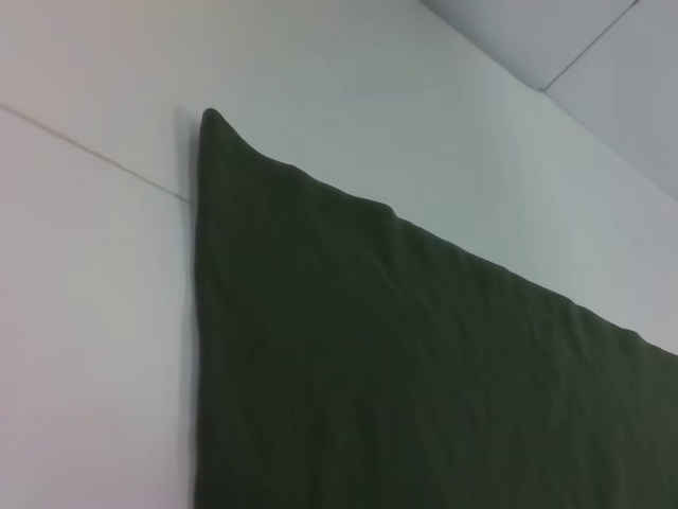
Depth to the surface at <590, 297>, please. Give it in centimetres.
52.4
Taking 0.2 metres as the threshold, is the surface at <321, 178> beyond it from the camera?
Yes
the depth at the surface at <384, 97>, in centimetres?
51.1
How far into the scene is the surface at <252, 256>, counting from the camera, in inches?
11.7
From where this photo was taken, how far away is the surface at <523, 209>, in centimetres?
55.2
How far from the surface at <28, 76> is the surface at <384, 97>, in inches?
11.5
